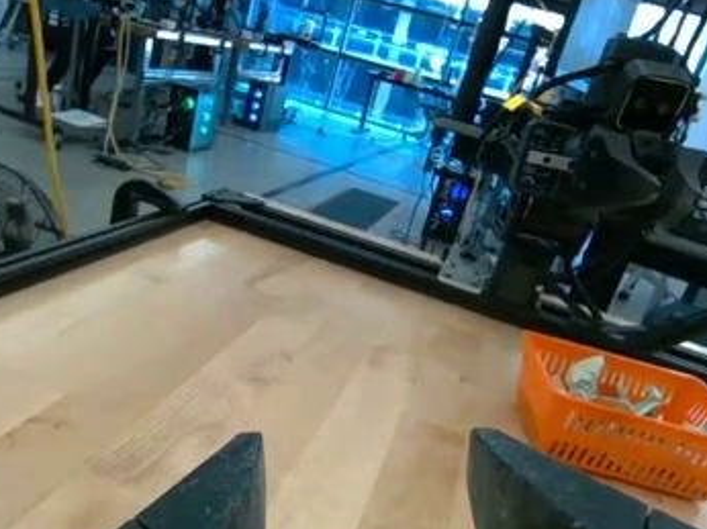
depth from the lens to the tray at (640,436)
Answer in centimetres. 44.0cm, roughly.
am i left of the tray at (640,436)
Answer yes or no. Yes
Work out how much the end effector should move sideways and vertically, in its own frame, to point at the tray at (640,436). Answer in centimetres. Move the gripper 21.5cm to the right and 15.8cm down.
